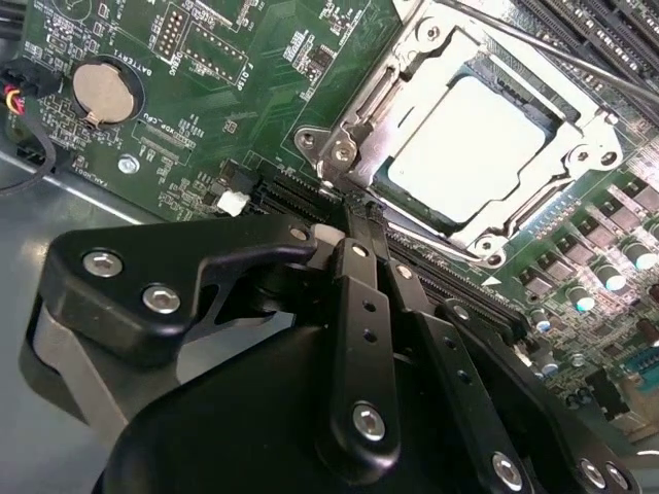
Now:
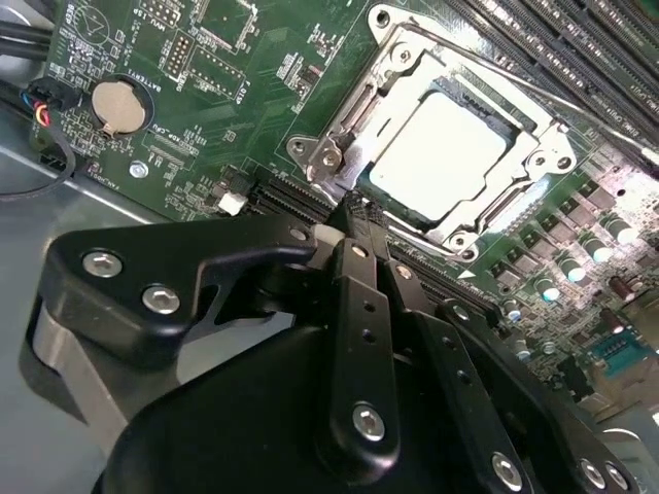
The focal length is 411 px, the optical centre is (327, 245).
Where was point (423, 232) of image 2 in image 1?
[446, 235]
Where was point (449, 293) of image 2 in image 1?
[469, 300]
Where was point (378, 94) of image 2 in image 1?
[400, 78]
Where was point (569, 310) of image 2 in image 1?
[603, 320]
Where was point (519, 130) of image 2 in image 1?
[561, 120]
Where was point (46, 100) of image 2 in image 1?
[19, 84]
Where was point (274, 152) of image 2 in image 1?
[280, 145]
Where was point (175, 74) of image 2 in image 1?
[168, 55]
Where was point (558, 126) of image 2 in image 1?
[606, 116]
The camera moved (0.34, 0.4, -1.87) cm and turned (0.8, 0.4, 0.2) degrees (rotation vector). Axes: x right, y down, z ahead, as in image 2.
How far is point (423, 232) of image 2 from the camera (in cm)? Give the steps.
Match in image 1: (446, 235)
Lens distortion: small
Corrected for the turn = (446, 235) rotated by (-0.8, -0.4, -0.2) degrees = (443, 240)
Shift in x = 443 − 423 = 20 px
Pixels from centre = 443 − 327 = 116 px
Depth = (focal length × move right − pixels from centre × move ahead) ÷ shift = (411 × 0.34 − 116 × (-1.87)) ÷ 20 = (139.74 − (-216.92)) ÷ 20 = 356.66 ÷ 20 = 17.8 cm
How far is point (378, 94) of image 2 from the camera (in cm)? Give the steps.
Match in image 1: (400, 78)
Lens distortion: small
Corrected for the turn = (400, 78) rotated by (-0.8, -0.4, -0.2) degrees = (396, 85)
Shift in x = 396 − 378 = 18 px
Pixels from centre = 396 − 327 = 69 px
Depth = (focal length × move right − pixels from centre × move ahead) ÷ shift = (411 × 0.34 − 69 × (-1.87)) ÷ 18 = (139.74 − (-129.03)) ÷ 18 = 268.77 ÷ 18 = 14.9 cm
